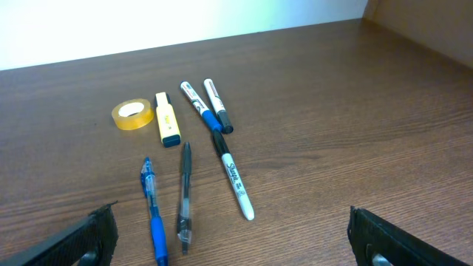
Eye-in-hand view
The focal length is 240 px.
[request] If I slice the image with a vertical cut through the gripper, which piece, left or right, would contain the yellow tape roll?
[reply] Left.
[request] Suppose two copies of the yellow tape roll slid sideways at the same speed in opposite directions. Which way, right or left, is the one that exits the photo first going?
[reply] Left.
